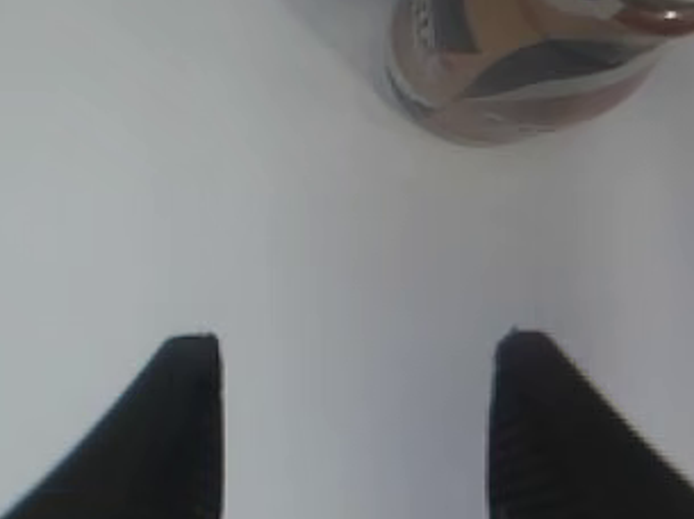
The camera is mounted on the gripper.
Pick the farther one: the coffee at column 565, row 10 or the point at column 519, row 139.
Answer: point at column 519, row 139
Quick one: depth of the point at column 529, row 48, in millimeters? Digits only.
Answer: 240
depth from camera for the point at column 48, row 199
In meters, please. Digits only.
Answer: 0.321
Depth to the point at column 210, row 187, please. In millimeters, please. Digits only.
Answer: 329
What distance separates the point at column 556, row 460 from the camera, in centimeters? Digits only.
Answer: 9.3
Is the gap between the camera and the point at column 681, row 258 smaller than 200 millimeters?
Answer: no
